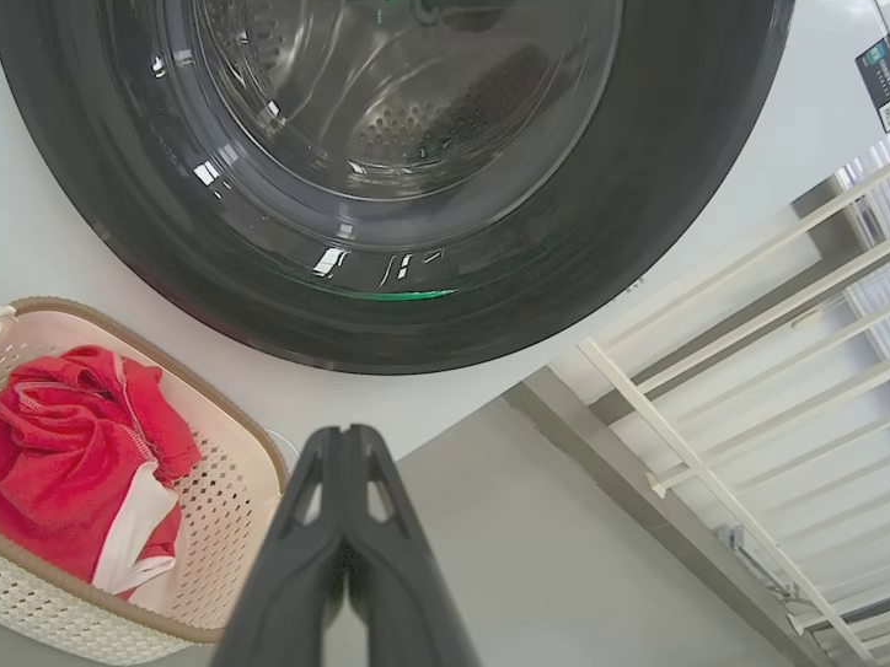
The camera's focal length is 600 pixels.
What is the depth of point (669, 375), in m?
1.679
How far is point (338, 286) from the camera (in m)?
0.496
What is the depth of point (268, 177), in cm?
46.8
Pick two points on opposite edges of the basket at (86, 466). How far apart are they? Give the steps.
True span ≈ 25.0 cm
Edge pixels: (13, 629), (144, 341)
Apparent span = √((144 − 13)² + (629 − 341)²) = 316 px
